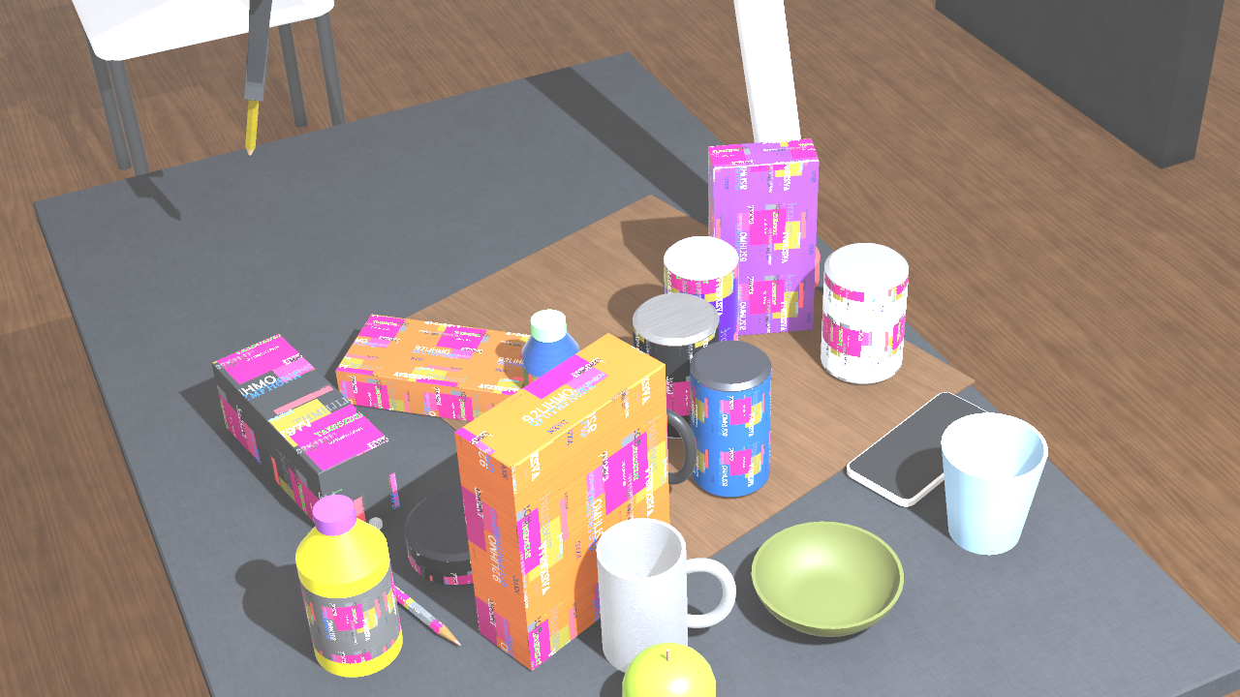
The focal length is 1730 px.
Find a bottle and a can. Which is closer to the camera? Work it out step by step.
Bottle: pixel (348, 590), depth ≈ 125.8 cm
Can: pixel (730, 417), depth ≈ 139.6 cm
Depths: 125.8 < 139.6
Closer: bottle
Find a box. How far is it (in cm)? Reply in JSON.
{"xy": [431, 368], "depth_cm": 154.8}
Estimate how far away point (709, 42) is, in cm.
396.3
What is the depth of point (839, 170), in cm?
349.9
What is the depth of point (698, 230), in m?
1.78
